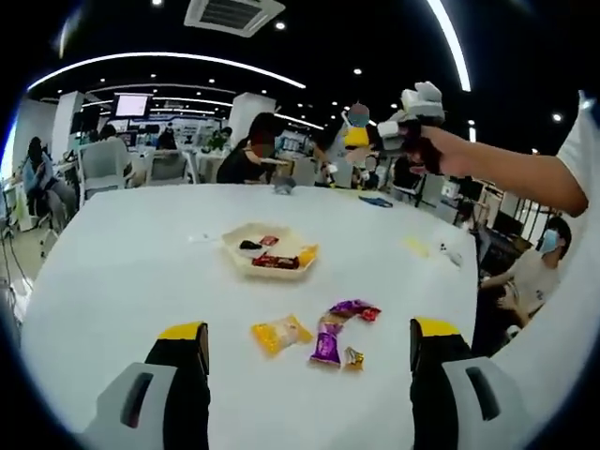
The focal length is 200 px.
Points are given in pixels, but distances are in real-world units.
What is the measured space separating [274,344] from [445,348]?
210 millimetres

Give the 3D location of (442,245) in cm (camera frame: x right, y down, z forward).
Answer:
(56.4, 6.1, 68.1)

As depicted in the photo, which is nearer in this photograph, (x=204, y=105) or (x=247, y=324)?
(x=247, y=324)

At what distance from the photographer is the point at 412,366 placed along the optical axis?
70 mm

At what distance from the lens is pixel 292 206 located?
2.751ft

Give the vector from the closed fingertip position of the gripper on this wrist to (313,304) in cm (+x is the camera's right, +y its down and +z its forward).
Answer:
(1.6, 7.6, 20.0)

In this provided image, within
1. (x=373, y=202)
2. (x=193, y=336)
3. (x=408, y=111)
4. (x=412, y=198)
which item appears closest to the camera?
(x=193, y=336)

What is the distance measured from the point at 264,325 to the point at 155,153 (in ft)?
5.557

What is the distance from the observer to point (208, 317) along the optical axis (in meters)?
0.243

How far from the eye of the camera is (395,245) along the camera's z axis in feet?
2.194

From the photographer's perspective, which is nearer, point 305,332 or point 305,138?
point 305,332

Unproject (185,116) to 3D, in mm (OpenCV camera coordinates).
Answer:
(-3625, -3423, 4459)

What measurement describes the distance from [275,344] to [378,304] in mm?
221

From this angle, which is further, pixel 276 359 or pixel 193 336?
pixel 276 359

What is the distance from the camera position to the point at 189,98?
4238mm

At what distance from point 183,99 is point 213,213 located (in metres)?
6.245

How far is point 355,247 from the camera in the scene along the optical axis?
579 mm

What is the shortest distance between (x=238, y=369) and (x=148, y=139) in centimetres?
675.7

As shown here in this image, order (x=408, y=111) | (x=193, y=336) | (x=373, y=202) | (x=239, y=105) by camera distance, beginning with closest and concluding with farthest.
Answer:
1. (x=193, y=336)
2. (x=408, y=111)
3. (x=373, y=202)
4. (x=239, y=105)

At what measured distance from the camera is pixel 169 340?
0.071 m

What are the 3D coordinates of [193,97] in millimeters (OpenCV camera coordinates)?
(-3354, -3969, 4276)

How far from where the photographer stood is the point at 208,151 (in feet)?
8.934

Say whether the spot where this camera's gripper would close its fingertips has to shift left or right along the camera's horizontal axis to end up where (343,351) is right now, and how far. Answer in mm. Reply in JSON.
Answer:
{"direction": "right", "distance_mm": 56}

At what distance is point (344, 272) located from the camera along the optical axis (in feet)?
1.434

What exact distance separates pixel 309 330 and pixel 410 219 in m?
1.107

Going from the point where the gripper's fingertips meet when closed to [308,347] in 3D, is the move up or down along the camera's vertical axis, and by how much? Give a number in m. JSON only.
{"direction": "down", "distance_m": 0.109}

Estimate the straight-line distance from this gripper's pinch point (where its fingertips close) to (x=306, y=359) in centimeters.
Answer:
15.0
